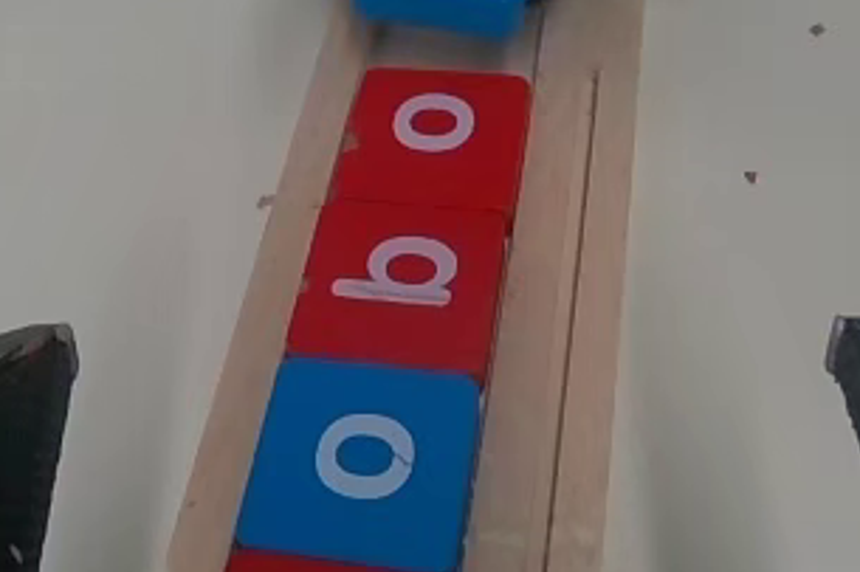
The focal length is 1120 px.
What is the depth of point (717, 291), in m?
0.182
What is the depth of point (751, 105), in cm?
20.2
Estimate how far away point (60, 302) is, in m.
0.187
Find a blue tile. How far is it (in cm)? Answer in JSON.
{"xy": [362, 460], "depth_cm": 14.4}
